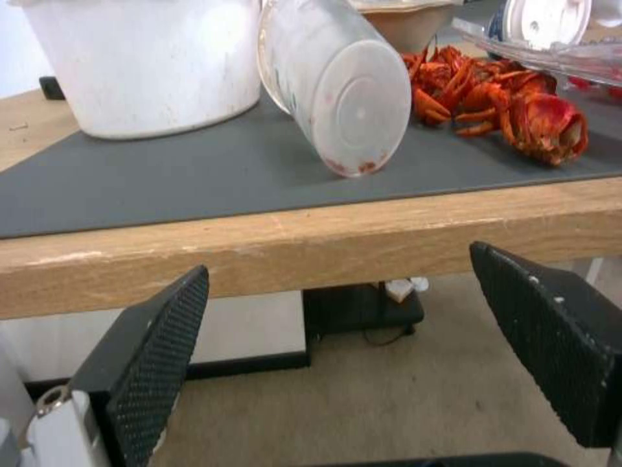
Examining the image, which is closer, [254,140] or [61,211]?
[61,211]

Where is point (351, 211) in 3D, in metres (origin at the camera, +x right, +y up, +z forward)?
(0.020, 0.010, 0.156)

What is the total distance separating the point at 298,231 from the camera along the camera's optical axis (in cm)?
14.6

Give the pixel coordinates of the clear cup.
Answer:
(333,83)

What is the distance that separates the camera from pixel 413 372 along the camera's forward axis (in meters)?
1.06

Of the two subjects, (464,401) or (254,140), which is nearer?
(254,140)

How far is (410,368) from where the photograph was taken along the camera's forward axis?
1070mm

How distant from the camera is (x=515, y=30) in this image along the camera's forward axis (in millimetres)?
361

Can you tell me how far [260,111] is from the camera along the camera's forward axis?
1.056 feet

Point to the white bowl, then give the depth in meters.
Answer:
(148,58), 0.247 meters

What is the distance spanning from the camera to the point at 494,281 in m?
0.10

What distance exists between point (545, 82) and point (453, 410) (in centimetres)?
92.1

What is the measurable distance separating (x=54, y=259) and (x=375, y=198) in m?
0.16

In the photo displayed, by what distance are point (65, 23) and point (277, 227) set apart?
22.4 centimetres

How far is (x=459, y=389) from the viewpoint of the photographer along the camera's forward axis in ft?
3.29

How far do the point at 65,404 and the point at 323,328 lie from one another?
3.732 ft

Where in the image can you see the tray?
(551,56)

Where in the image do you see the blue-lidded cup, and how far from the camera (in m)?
(545,22), 0.352 m

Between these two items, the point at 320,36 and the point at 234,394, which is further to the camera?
the point at 234,394

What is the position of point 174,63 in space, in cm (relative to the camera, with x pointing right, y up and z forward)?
(-11.1, 10.7, 25.5)

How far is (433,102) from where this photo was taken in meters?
0.23
